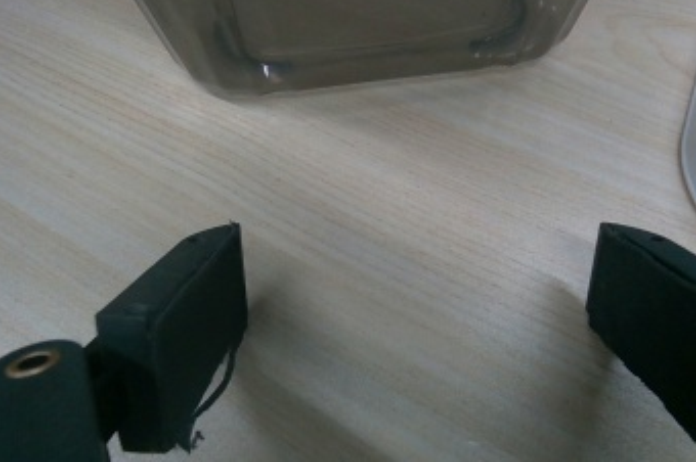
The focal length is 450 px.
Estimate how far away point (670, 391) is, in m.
0.07
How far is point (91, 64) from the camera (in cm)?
14.4
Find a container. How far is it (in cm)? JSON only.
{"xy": [269, 31], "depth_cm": 11.2}
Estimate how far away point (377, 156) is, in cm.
12.5
